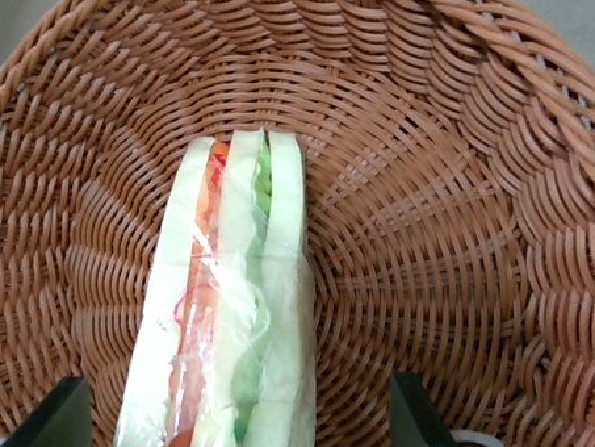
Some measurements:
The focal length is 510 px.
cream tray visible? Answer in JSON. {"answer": false}
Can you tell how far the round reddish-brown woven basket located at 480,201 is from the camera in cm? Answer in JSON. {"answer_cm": 20.4}
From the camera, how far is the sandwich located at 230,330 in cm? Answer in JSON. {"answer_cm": 15.1}
